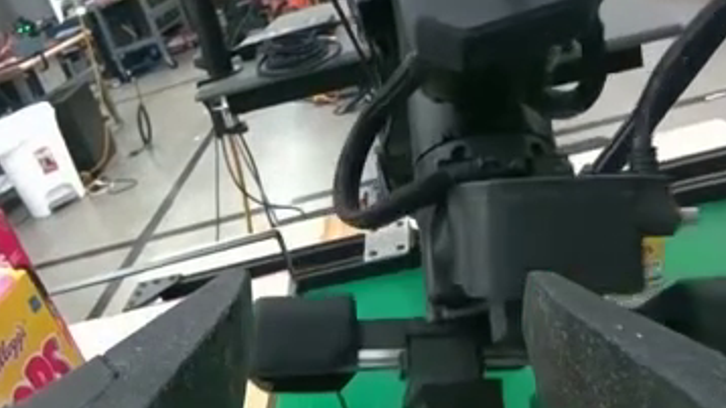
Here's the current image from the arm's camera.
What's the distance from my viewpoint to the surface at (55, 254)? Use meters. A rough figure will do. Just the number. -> 3.24
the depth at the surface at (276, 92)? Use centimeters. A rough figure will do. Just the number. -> 111
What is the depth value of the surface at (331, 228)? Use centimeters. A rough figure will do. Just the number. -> 82
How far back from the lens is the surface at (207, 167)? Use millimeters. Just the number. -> 3721
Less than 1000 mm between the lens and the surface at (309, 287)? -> yep
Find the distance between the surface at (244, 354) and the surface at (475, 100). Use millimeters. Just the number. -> 154
